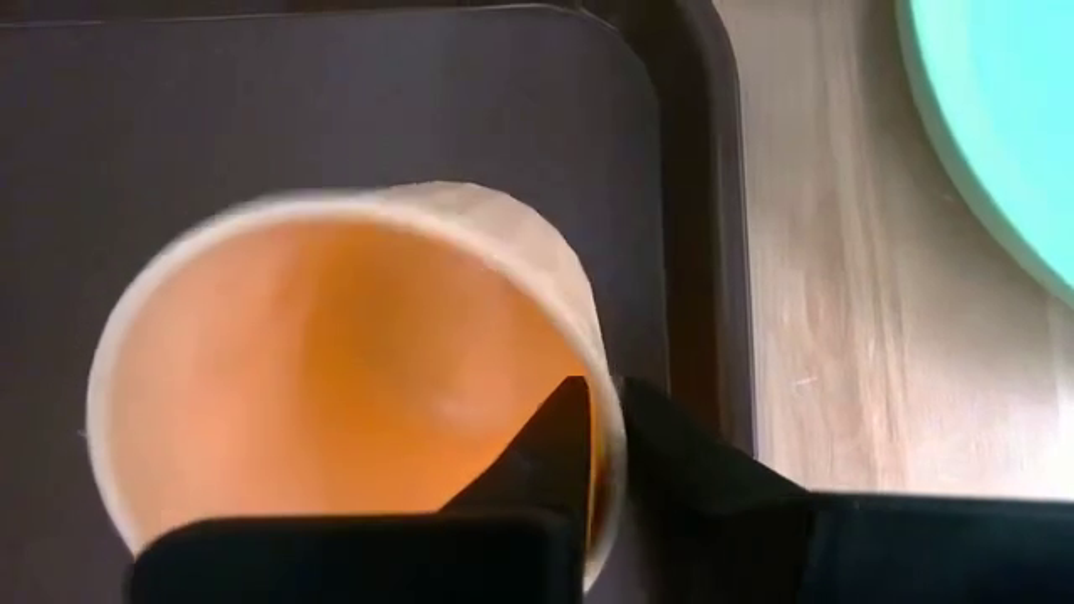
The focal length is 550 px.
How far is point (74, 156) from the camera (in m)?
0.19
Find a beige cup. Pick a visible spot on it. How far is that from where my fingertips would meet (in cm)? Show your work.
Where the fingertips would meet: pixel (600, 396), depth ≈ 10.9 cm
Beige cup: pixel (344, 338), depth ≈ 14.9 cm
Ahead = object depth - fingertip depth = 14.9 - 10.9 = 4.0 cm
Right of the fingertips ≈ -6.6 cm
Down from the fingertips ≈ -0.9 cm
Distance = √(ahead² + right² + down²) = √(4.0² + (-6.6)² + (-0.9)²) = 7.8 cm
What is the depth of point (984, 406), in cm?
17.2
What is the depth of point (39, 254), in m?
0.19
